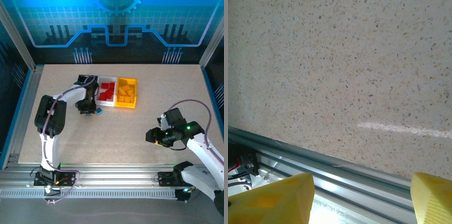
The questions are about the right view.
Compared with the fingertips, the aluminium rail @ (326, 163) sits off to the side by 0.055 m left.
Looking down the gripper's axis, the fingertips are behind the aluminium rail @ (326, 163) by 0.161 m.
